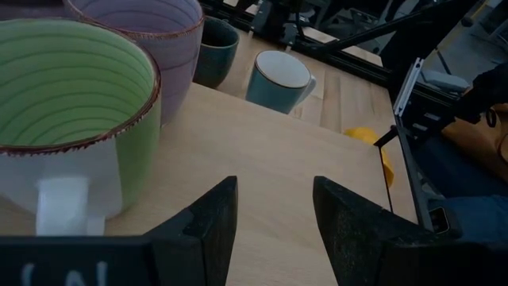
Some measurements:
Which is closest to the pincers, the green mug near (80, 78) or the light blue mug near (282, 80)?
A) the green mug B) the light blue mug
A) the green mug
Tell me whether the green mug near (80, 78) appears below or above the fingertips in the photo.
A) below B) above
B) above
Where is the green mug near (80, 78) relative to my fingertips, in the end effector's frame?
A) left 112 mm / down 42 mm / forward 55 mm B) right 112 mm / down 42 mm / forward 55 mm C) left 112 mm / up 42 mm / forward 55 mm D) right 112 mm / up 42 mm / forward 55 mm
C) left 112 mm / up 42 mm / forward 55 mm
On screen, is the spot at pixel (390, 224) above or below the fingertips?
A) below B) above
A) below
